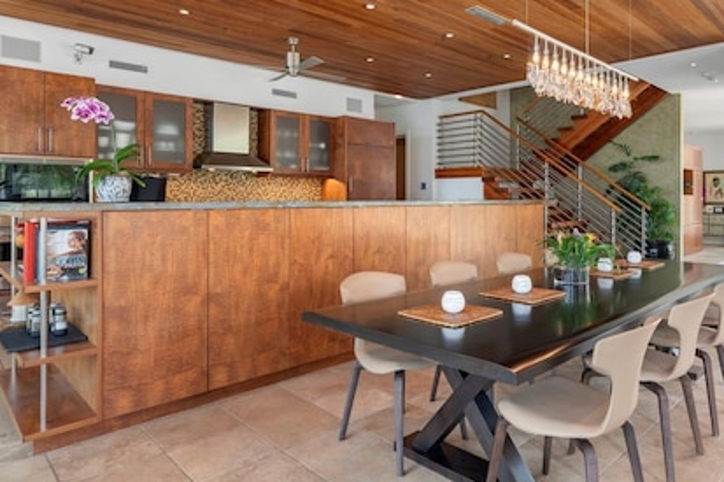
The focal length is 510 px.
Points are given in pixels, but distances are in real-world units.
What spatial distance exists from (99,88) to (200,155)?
1.25 m

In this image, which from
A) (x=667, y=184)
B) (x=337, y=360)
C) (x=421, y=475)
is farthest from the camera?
(x=667, y=184)

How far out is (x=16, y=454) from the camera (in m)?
2.91

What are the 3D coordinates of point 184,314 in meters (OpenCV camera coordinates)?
(-1.01, 0.42, 3.23)

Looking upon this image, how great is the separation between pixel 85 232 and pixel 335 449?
67.1 inches

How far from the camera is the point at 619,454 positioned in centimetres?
246

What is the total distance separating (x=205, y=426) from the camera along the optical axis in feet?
10.2

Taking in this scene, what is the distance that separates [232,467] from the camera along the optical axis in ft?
8.65

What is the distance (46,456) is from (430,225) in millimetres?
2998

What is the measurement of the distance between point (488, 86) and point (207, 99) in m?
4.17

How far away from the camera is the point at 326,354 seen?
154 inches

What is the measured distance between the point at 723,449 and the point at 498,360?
5.58 ft

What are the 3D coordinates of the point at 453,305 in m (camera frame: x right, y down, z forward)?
(0.43, 0.29, 2.30)

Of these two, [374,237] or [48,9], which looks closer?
[374,237]

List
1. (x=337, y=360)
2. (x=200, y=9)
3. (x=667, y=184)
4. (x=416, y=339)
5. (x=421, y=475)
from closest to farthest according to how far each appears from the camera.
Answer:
(x=416, y=339) → (x=421, y=475) → (x=337, y=360) → (x=200, y=9) → (x=667, y=184)

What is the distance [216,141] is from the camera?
21.4 feet

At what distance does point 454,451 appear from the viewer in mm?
2531

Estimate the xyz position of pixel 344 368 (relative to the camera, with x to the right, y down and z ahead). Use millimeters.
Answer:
(-99, 934, 3934)

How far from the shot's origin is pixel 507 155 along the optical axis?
9037 mm

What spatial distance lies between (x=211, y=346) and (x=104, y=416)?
613mm

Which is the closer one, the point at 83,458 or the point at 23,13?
the point at 83,458

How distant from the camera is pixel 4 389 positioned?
3.45 meters
